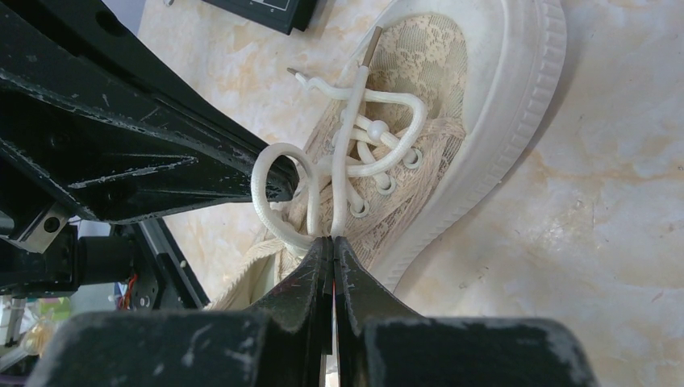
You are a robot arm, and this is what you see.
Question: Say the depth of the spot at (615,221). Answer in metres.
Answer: 0.140 m

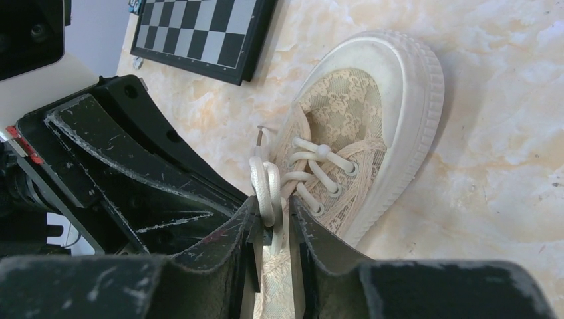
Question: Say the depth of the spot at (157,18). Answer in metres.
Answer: 0.430 m

